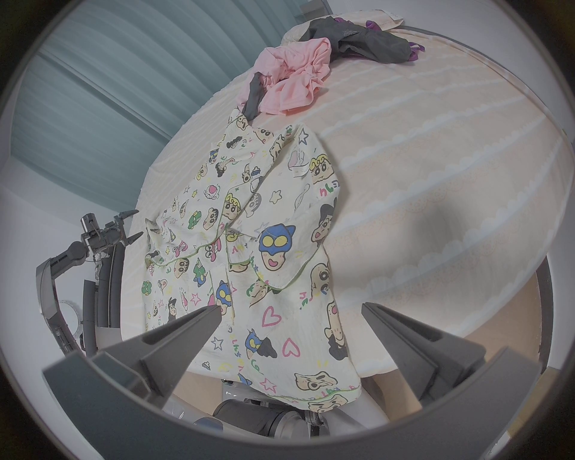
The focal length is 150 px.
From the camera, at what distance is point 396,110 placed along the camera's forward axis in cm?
17.5

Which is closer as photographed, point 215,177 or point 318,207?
point 318,207

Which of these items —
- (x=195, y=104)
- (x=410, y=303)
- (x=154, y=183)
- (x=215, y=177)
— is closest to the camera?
(x=410, y=303)

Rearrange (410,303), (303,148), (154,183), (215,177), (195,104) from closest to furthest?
(410,303) → (303,148) → (215,177) → (154,183) → (195,104)

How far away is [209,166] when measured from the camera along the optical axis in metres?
0.345

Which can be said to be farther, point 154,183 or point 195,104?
point 195,104

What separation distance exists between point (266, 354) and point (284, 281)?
9.2cm

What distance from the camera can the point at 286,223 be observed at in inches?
5.99

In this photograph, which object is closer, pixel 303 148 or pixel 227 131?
pixel 303 148

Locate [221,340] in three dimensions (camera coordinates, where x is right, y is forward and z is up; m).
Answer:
(-0.097, 0.188, -0.164)

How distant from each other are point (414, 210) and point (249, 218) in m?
0.222

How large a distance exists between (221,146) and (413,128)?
15.76 inches

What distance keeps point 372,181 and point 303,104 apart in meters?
0.215

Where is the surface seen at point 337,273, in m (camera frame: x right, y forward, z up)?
(0.054, 0.156, -0.046)

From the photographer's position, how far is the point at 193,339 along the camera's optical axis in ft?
0.195

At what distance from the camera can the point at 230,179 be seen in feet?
0.962

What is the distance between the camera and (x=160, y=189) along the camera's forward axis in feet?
1.935

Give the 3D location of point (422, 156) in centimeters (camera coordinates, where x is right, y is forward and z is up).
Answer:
(16.9, 14.3, 9.1)

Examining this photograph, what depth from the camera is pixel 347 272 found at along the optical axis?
0.152 meters

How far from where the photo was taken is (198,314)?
0.070 metres

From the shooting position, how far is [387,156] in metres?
0.166

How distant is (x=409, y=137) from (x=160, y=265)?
1.883ft

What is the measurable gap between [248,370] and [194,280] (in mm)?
183
